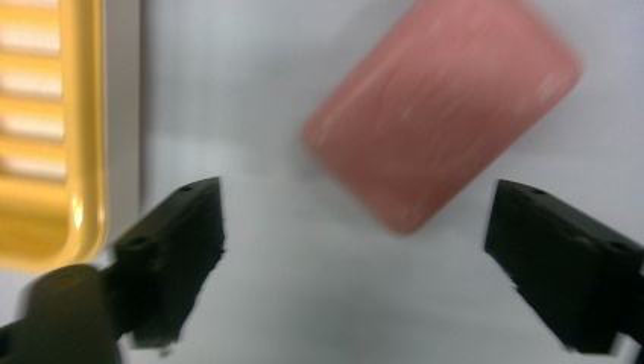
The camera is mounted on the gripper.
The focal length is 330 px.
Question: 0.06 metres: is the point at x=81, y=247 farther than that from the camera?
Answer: Yes

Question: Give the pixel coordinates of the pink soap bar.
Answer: x=444, y=114

